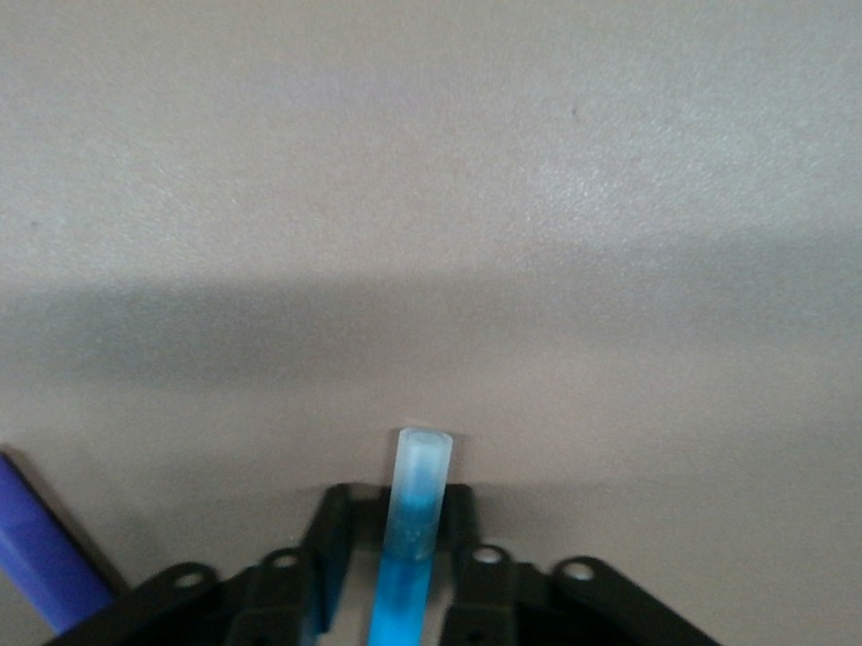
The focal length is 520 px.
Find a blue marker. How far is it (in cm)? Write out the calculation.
Location: (423, 447)
Edge pixels: (385, 535), (435, 542)
Apparent size = √((435 - 385)² + (542 - 535)²) = 50 px
True size ≈ 1.4 cm
Distance = focal length × true size / apparent size = 520 × 1.4 / 50 = 14.6 cm
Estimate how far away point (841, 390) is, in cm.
15.0
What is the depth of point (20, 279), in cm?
14.8
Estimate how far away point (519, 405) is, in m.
0.15
